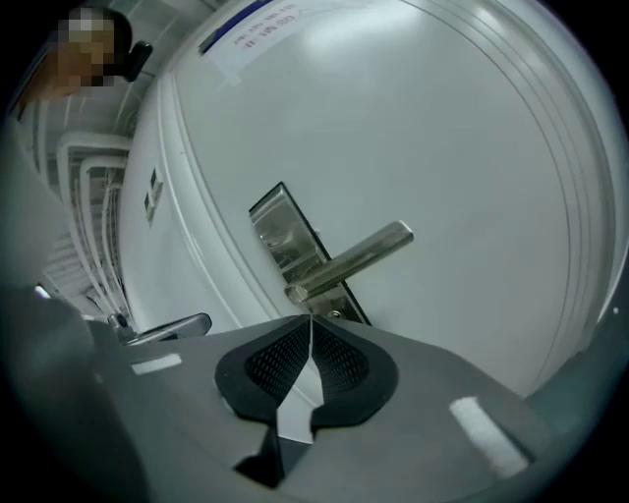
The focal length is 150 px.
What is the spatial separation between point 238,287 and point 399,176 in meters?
0.292

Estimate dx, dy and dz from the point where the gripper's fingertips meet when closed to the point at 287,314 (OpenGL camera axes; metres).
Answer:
(-0.038, -0.057, -0.123)

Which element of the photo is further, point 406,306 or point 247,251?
point 247,251

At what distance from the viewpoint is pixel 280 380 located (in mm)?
67

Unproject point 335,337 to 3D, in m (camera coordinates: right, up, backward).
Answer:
(0.011, -0.048, -0.072)

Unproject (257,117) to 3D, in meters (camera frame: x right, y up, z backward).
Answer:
(-0.085, 0.197, -0.172)

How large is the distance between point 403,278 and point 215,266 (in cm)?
30.4

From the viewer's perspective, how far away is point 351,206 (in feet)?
0.543

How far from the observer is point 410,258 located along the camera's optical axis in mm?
158

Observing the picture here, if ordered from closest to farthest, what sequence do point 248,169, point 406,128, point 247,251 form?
point 406,128
point 248,169
point 247,251

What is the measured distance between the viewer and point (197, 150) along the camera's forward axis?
0.221 metres

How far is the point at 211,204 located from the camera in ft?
0.764

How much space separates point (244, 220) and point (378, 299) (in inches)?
8.85

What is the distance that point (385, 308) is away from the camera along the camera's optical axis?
18.0 centimetres

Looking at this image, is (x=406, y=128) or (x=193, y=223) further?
(x=193, y=223)

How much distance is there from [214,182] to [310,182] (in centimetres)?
17.9

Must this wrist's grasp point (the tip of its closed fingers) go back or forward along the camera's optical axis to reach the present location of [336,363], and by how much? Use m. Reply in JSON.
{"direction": "back", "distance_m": 0.036}

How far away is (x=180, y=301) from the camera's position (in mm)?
382

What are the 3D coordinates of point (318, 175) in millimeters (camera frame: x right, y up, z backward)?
(5, 88, -168)

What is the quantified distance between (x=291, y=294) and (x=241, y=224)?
5.64 inches

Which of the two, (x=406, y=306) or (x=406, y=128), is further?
(x=406, y=306)

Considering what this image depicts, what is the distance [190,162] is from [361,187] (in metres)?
0.344

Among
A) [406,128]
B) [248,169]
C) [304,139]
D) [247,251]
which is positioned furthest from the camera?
[247,251]

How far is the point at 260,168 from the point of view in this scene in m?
0.188

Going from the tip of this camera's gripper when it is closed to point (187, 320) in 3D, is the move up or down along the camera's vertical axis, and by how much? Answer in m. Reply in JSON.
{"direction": "down", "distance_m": 0.028}

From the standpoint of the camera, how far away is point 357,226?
6.64 inches

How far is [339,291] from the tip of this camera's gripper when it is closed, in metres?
0.089
